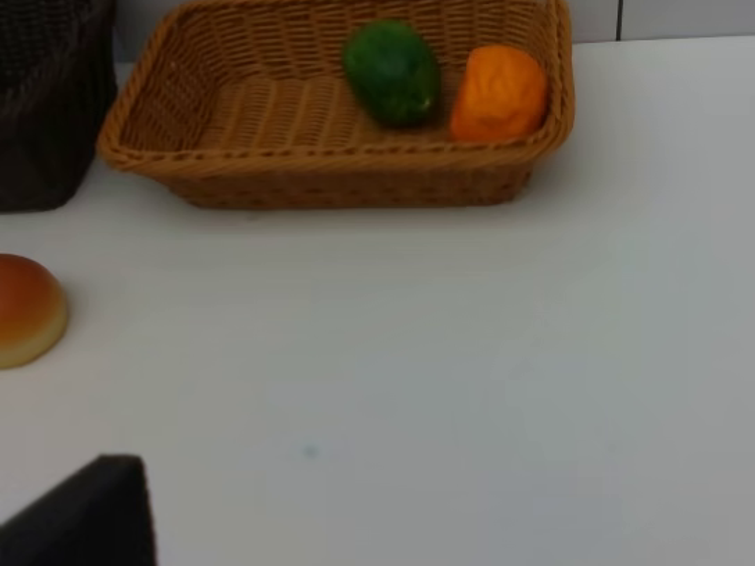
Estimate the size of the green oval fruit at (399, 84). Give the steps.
Real size ~ 8.1 cm
Opposite edges: (369, 23), (420, 125)
Size in pixels = sqrt((420 - 369)**2 + (125 - 23)**2) = 114 px
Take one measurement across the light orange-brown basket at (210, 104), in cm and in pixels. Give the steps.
Real size ~ 30.3 cm
Opposite edges: (108, 114), (574, 90)
Size in pixels = sqrt((574 - 108)**2 + (114 - 90)**2) = 467 px
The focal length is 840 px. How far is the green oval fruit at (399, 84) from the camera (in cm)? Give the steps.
Depth = focal length * real size / size in pixels = 840 * 8.1 / 114 = 59.7 cm
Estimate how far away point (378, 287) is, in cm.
53.2
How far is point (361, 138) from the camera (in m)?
0.637
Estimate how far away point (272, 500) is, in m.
0.437
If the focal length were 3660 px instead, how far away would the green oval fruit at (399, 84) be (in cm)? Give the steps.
Depth = focal length * real size / size in pixels = 3660 * 8.1 / 114 = 260.1 cm
